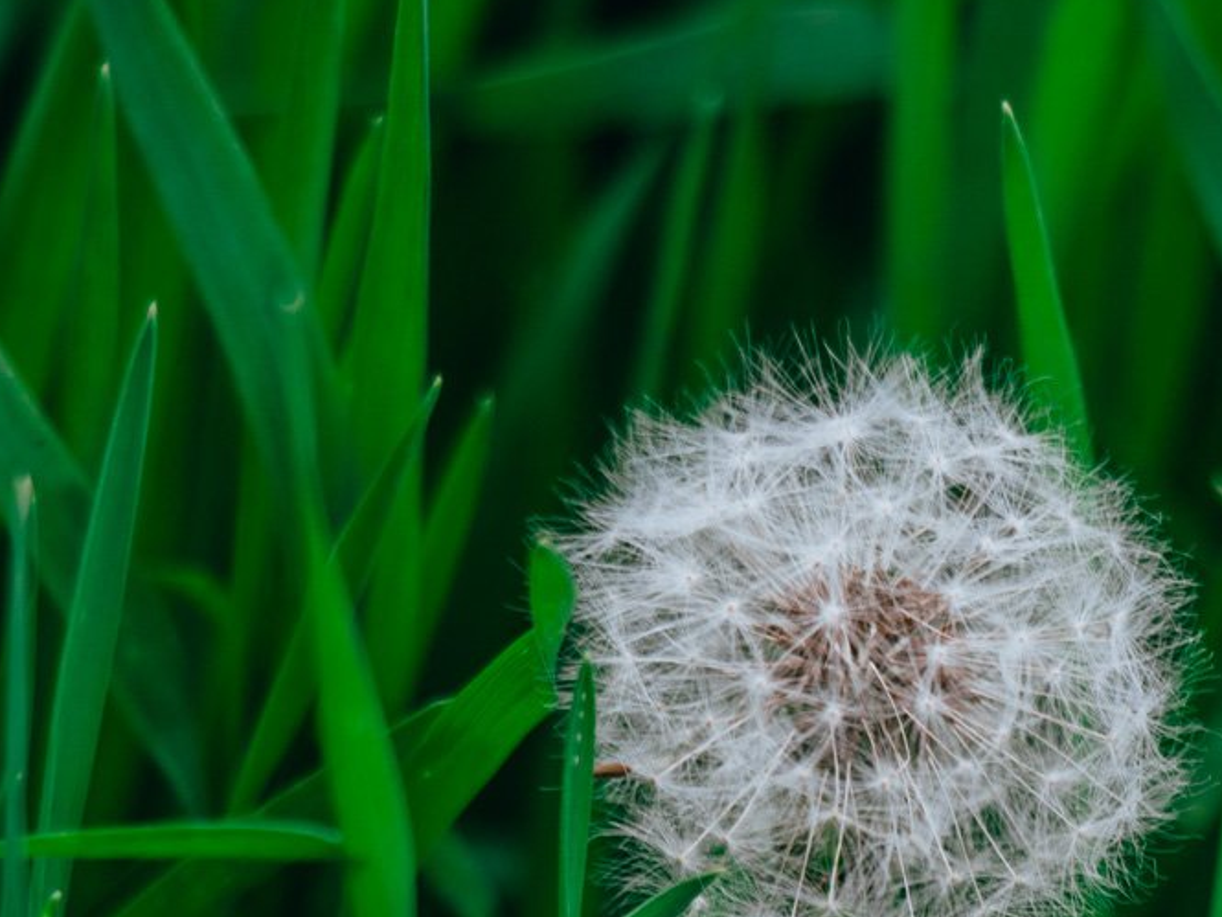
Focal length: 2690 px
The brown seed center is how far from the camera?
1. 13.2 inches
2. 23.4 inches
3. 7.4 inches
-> 3.
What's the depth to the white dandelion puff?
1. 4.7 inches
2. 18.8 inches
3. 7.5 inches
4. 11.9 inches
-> 3.
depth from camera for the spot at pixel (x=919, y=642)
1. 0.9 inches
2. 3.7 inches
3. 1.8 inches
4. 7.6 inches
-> 4.
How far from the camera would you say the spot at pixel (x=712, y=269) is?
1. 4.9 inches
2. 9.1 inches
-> 2.
